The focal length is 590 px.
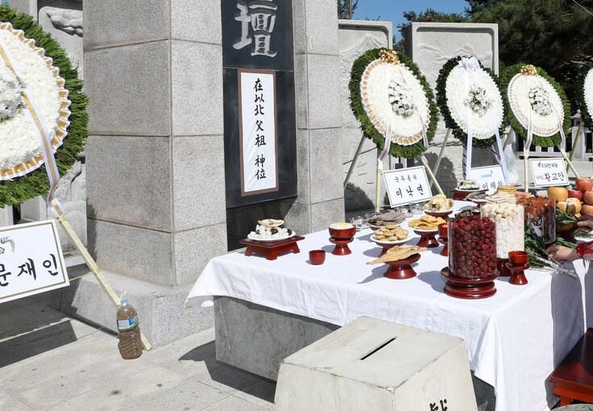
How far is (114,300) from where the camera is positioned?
4187mm

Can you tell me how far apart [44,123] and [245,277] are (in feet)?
5.52

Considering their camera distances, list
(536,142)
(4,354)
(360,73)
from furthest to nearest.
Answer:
(536,142) > (360,73) > (4,354)

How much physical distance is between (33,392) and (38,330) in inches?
45.5

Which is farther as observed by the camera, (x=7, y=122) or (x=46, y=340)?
(x=46, y=340)

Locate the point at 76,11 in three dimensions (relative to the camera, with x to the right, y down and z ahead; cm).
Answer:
(-240, -214, 658)

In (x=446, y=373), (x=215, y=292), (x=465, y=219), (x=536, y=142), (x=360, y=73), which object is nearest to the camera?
(x=446, y=373)

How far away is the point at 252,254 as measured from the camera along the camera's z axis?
347cm

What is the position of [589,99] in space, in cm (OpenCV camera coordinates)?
(510, -184, 976)

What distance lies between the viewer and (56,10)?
6.46 metres

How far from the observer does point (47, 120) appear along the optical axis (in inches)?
152

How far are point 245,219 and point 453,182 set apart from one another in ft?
17.3

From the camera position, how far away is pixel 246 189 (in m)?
5.24

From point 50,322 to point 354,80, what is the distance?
144 inches

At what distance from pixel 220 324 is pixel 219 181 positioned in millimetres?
1635

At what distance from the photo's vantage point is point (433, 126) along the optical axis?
6.95 meters

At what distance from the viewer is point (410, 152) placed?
6.47 metres

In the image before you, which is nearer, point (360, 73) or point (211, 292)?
point (211, 292)

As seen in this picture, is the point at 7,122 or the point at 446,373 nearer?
the point at 446,373

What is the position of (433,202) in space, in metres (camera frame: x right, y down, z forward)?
(0.95, -0.02, 3.99)

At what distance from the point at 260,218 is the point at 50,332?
7.21ft

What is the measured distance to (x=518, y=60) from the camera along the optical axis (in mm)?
19294

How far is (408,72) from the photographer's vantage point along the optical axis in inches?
263
